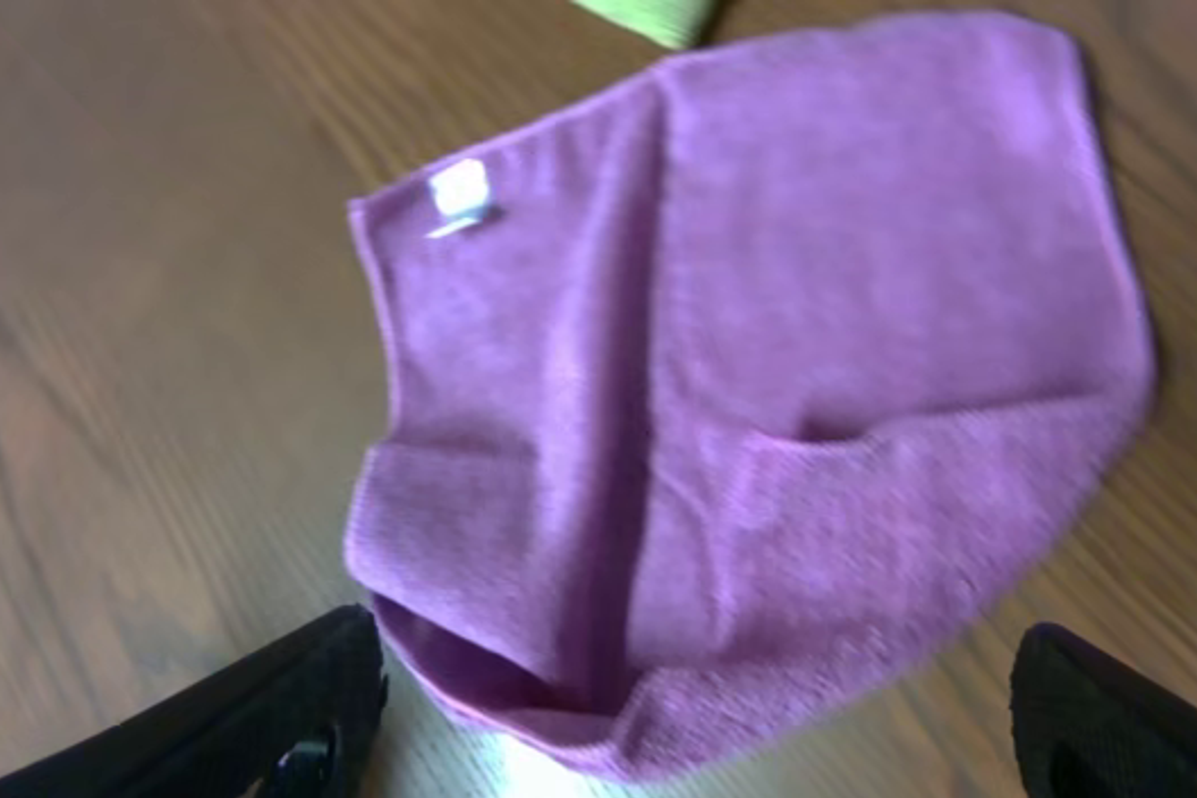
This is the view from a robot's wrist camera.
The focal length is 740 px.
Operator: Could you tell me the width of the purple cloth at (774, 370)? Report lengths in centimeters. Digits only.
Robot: 27.3
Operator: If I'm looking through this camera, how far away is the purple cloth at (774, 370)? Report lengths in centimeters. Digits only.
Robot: 26.9
